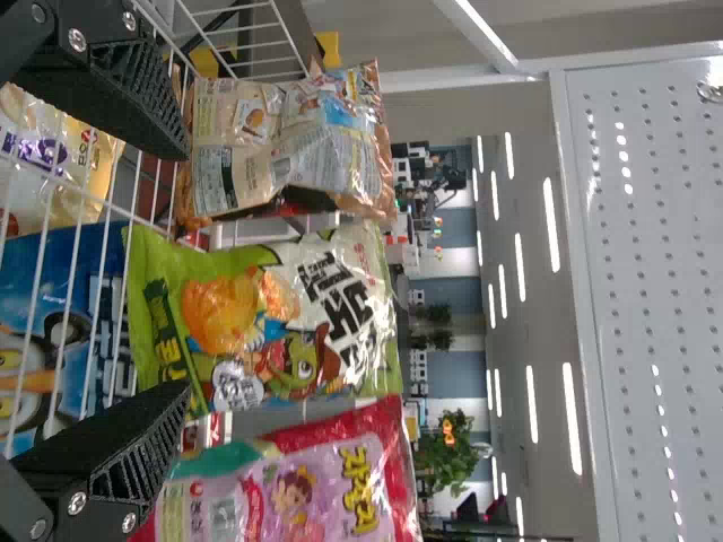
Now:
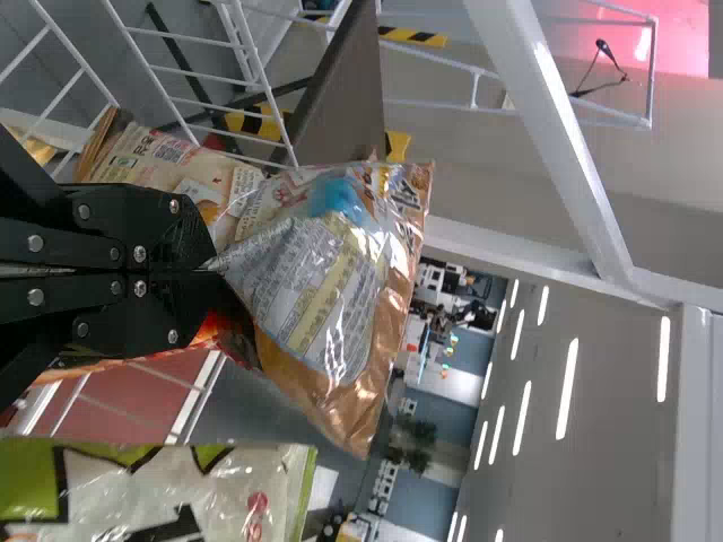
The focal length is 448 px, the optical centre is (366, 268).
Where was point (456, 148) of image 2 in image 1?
[385, 33]
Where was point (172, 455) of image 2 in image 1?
[308, 235]
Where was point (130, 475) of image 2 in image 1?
[295, 245]
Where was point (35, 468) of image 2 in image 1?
[253, 249]
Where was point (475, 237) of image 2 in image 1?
[423, 75]
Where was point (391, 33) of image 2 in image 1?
out of view
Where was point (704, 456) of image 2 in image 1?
[571, 145]
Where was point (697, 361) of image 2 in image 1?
[561, 100]
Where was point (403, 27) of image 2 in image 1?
out of view
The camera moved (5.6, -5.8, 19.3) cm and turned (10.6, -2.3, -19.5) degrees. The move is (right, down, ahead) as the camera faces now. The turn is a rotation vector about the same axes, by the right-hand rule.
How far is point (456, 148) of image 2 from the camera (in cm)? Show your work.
Same point in image 1: (385, 33)
Lens distortion: small
Corrected for the turn = (385, 33) rotated by (-10.6, 2.3, 19.5) degrees = (460, 149)
Parallax in x = 460 − 456 = 4 px, too small to triangulate
Depth ≈ 179.4 cm
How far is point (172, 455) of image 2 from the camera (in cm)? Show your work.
Same point in image 1: (308, 235)
Lens distortion: small
Corrected for the turn = (308, 235) rotated by (-10.6, 2.3, 19.5) degrees = (326, 302)
Parallax in x = 326 − 172 = 154 px
Pixels from centre = 326 − 366 = -40 px
Depth = (focal length × move right − pixels from centre × move ahead) ÷ parallax = (448 × 5.6 − (-40) × 19.3) ÷ 154 = (2508.8 − (-772)) ÷ 154 = 3280.8 ÷ 154 = 21.3 cm
